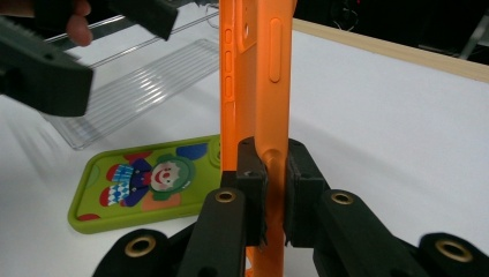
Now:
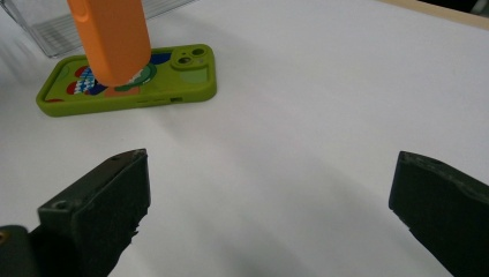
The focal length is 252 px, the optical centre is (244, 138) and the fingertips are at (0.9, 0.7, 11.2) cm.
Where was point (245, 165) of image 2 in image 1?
out of view
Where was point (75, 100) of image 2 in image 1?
[111, 217]
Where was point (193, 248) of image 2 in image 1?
out of view
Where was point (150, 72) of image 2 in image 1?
[189, 171]
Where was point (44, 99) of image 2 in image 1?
[76, 216]
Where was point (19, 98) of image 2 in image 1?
[41, 200]
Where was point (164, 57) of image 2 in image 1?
[199, 149]
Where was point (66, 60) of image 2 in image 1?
[95, 158]
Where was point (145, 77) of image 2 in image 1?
[185, 180]
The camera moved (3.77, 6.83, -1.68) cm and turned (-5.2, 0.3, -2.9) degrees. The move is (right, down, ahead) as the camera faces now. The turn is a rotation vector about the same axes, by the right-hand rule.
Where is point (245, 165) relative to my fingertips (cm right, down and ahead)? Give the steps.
Same point in image 1: out of view, so can't triangulate
Depth by eye ≈ 17.8 cm
Right of the camera = (x − centre x) × depth / focal length = (245 − 244) × 17.8 / 252 = 0.1 cm
Down from the camera = (y − centre y) × depth / focal length = (165 − 138) × 17.8 / 252 = 1.9 cm
From the fingertips = (right, down, depth) − fingertips = (0.1, 1.9, 17.8) − (0.9, 0.7, 11.2) = (-0.8, 1.2, 6.6) cm
Between the fingers? no
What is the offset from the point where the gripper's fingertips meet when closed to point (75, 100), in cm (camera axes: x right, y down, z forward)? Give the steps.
Same point in image 1: (111, 217)
Lens distortion: small
With the camera's turn undone = (111, 217) rotated by (5.2, -0.3, 2.9) degrees = (109, 186)
Parallax in y = 186 − 100 = 86 px
Pixels from centre = 186 − 138 = 48 px
Depth = (focal length × move down − pixels from centre × move ahead) / parallax = (252 × 6.83 − 48 × (-1.68)) / 86 = (1721.16 − (-80.64)) / 86 = 1801.8 / 86 = 21.0 cm
Right of the camera ≈ -14.3 cm
Down from the camera ≈ -3.1 cm
From the fingertips = (right, down, depth) − fingertips = (-14.3, -3.1, 21.0) − (0.9, 0.7, 11.2) = (-15.2, -3.8, 9.8) cm
Between the fingers? no
